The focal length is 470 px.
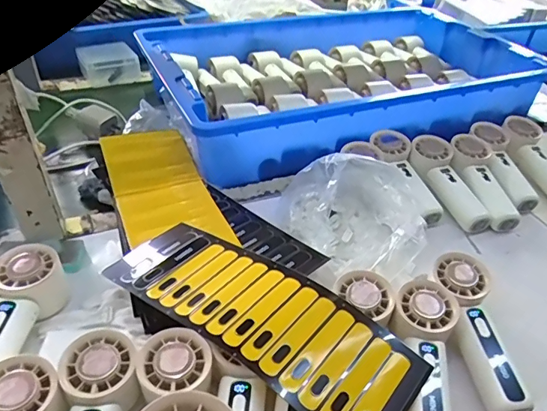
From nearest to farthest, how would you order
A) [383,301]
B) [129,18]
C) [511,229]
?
[383,301] → [511,229] → [129,18]

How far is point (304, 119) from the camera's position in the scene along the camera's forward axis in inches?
25.89

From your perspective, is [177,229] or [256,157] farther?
[256,157]

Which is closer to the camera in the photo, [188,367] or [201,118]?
[188,367]

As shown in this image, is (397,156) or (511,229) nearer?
(511,229)

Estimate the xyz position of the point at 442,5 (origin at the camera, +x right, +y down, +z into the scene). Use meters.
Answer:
(0.513, -0.605, 1.427)

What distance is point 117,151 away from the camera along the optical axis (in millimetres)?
659

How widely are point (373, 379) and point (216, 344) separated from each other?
0.130m

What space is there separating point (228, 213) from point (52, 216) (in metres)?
0.199

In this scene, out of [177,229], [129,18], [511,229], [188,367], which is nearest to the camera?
[188,367]

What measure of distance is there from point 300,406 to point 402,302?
14.5 centimetres

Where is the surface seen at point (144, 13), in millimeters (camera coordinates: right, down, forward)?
(-299, -448, 1135)

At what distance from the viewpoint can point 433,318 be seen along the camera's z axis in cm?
41.1

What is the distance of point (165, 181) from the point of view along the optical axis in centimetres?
61.6

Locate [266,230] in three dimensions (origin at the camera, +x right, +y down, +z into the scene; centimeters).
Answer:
(-0.8, 2.9, 54.0)

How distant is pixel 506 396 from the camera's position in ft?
1.235

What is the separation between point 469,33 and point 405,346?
35.66 inches

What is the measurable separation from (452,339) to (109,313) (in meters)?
0.331

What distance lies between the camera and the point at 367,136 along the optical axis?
71.2cm

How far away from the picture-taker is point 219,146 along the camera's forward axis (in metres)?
0.638

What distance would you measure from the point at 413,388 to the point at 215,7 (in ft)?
3.674

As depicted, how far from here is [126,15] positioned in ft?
3.699

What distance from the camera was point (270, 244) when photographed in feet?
1.696
